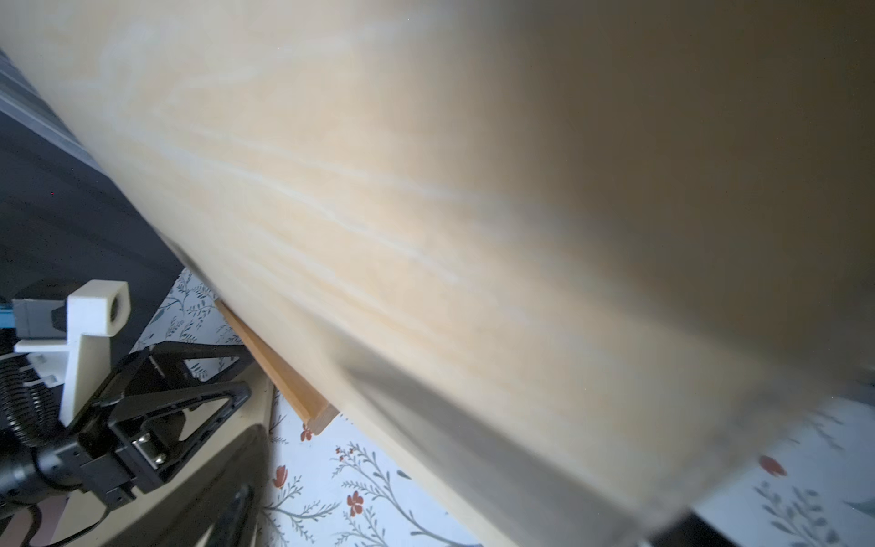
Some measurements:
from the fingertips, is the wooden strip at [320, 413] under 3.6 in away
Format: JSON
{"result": false}
